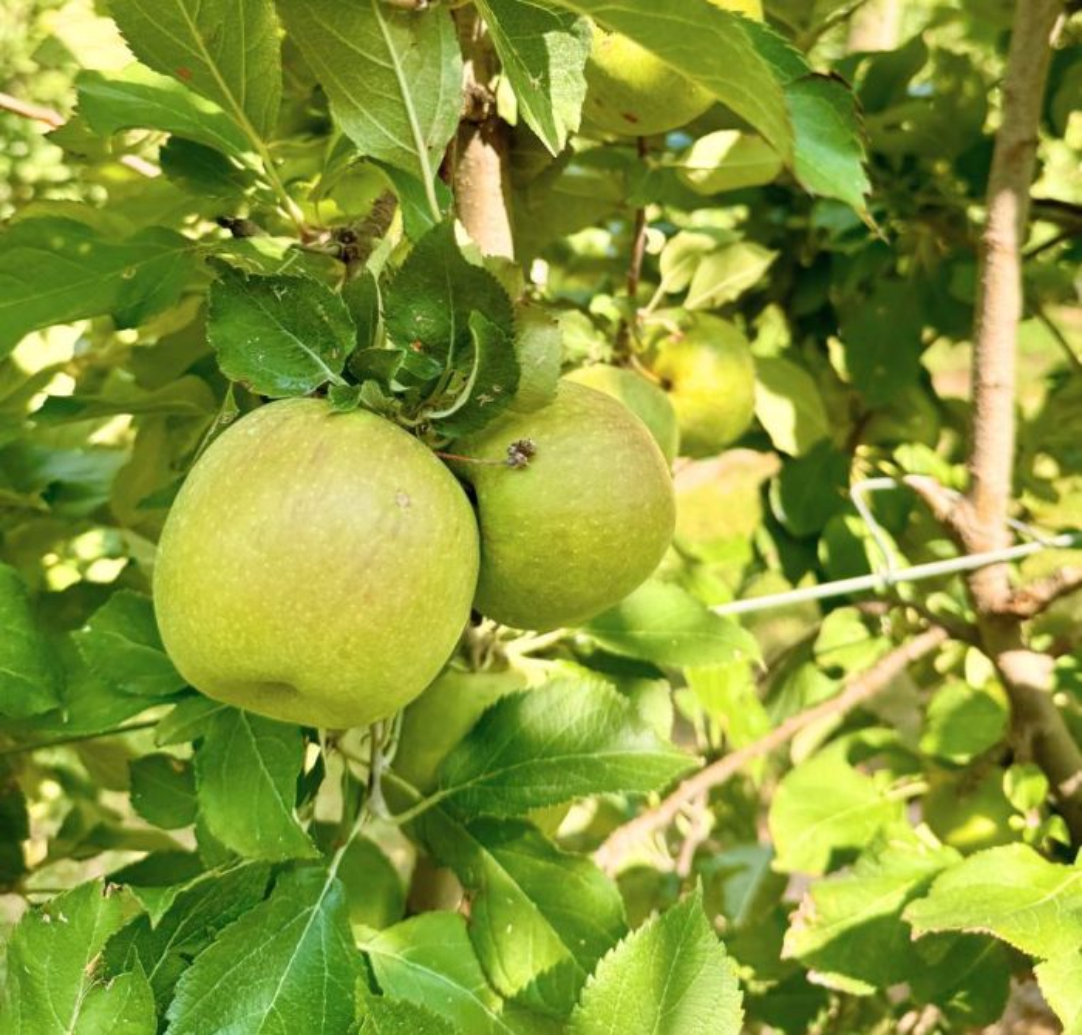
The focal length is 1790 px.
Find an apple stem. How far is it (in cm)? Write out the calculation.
Location: (512, 458)
Edges: (438, 456), (535, 453)
Apparent span = √((535 − 438)² + (456 − 453)²) = 97 px
True span ≈ 2.4 cm
Depth = focal length × true span / apparent span = 1790 × 2.4 / 97 = 44.3 cm
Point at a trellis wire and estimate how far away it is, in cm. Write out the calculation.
Location: (888, 561)
Edges: (714, 607), (1079, 533)
Apparent span = √((1079 − 714)² + (607 − 533)²) = 372 px
True span ≈ 13.7 cm
Depth = focal length × true span / apparent span = 1790 × 13.7 / 372 = 65.9 cm
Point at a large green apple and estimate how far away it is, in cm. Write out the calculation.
Location: (316, 566)
Edges: (207, 695), (418, 442)
Apparent span = √((418 − 207)² + (695 − 442)²) = 329 px
True span ≈ 7.5 cm
Depth = focal length × true span / apparent span = 1790 × 7.5 / 329 = 40.8 cm
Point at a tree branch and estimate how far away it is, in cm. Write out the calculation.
Location: (764, 748)
Edges: (594, 859), (943, 631)
Apparent span = √((943 − 594)² + (859 − 631)²) = 417 px
True span ≈ 15.2 cm
Depth = focal length × true span / apparent span = 1790 × 15.2 / 417 = 65.2 cm
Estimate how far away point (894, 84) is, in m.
0.757
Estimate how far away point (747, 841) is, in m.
0.860
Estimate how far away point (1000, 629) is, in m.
0.673
